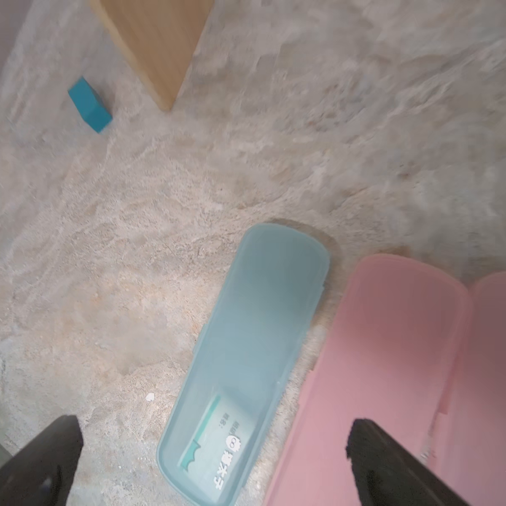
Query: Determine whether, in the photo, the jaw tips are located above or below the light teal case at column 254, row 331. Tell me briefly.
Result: The jaw tips appear below the light teal case at column 254, row 331 in the photo.
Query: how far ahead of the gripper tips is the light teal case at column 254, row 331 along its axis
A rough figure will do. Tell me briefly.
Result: 135 mm or so.
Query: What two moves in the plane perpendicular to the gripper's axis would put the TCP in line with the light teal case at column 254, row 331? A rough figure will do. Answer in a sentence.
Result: The gripper should go 35 mm right and 68 mm down.
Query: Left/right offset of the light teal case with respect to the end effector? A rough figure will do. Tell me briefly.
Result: 35 mm right, roughly.
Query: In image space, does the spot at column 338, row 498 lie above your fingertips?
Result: No.
